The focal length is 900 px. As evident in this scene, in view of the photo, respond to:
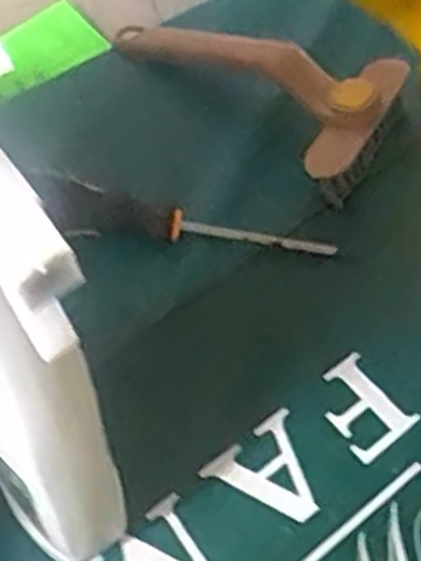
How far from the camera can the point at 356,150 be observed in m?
0.496

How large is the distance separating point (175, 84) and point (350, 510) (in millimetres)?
283

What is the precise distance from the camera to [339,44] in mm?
557

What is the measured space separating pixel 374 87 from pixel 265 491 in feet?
0.758

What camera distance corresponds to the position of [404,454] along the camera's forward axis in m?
0.440

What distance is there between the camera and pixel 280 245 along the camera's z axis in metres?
0.492

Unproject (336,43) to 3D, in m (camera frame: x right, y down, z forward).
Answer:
(0.079, -0.148, 0.557)

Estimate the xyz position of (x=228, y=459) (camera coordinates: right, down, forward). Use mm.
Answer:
(9, 86, 434)

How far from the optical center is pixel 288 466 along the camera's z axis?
433mm

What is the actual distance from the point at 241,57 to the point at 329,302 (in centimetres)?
15.5

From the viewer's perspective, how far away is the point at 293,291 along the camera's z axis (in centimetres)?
49.0

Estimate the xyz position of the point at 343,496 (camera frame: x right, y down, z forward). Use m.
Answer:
(0.063, 0.102, 0.428)

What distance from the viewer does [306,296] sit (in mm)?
489

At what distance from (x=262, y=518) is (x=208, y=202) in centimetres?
22.3

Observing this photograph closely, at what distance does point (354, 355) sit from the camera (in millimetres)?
463

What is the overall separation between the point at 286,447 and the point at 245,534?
0.152 feet

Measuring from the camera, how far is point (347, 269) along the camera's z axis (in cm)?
50.4
